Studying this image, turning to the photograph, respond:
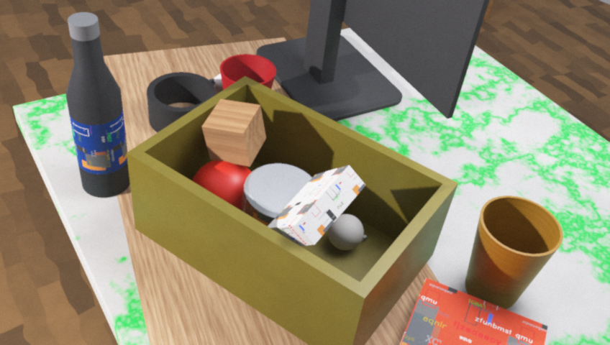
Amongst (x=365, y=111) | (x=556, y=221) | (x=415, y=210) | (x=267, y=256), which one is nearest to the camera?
(x=267, y=256)

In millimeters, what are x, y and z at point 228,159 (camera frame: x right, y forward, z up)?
(-89, 748, 15)

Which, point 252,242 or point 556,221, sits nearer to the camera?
point 252,242

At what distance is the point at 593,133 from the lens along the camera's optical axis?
100.9 cm

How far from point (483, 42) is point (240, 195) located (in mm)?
2058

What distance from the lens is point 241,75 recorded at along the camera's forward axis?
37.45 inches

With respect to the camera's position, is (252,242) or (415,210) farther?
(415,210)

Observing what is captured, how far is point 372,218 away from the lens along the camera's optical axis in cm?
79.8

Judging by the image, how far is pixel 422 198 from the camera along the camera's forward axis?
2.399 feet

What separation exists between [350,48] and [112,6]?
1654 millimetres

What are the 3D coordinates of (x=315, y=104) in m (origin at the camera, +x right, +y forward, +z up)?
(0.016, 0.975, 0.103)

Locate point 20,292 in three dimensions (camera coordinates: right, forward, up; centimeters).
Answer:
(-65.4, 148.3, -27.5)

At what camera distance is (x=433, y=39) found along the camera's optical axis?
0.784m

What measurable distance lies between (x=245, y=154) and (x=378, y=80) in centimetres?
38.3

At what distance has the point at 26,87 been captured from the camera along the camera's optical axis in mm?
2053

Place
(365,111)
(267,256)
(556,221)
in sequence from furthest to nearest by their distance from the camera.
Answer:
(365,111) → (556,221) → (267,256)

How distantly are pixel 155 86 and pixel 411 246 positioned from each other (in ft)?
1.481

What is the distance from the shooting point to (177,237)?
2.362 ft

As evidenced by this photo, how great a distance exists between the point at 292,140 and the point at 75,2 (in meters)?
1.975

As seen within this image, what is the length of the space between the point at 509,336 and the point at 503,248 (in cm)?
9.4

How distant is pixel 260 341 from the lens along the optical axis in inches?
26.45

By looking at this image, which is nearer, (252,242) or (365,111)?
(252,242)

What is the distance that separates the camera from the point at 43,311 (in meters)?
1.451
